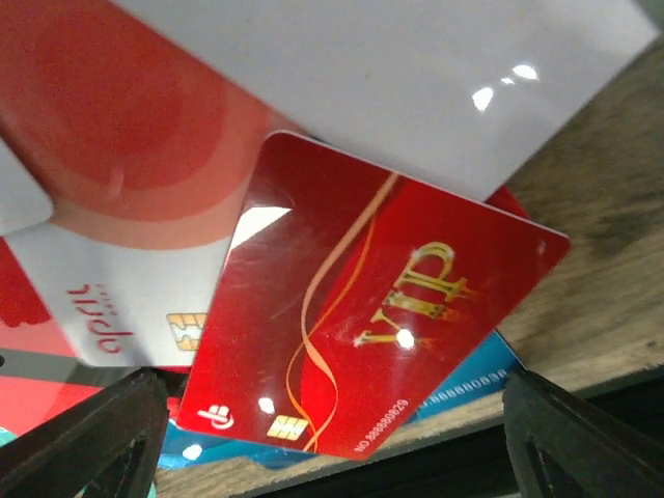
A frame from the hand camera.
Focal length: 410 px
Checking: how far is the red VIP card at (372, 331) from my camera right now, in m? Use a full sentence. The distance between the lens and the red VIP card at (372, 331) is 0.082 m.
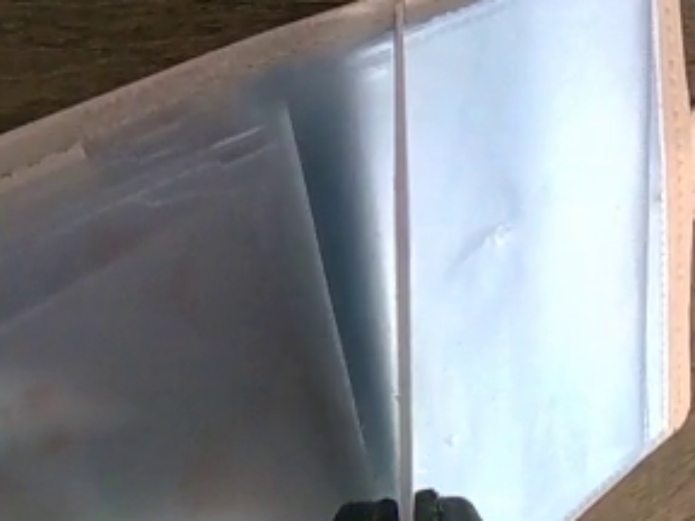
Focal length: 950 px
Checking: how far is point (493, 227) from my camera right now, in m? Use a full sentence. The distance between the lens and point (493, 227) is 0.126 m.
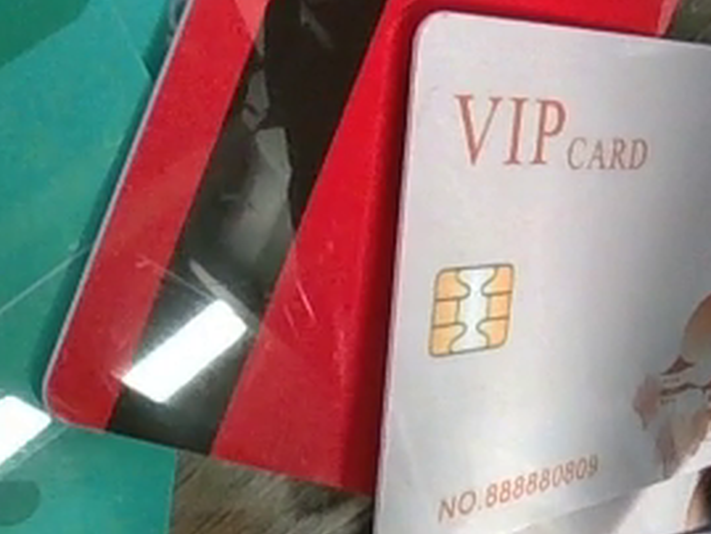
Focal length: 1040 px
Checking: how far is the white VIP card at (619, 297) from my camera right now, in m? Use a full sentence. The distance between the lens and the white VIP card at (619, 297) is 0.122 m.
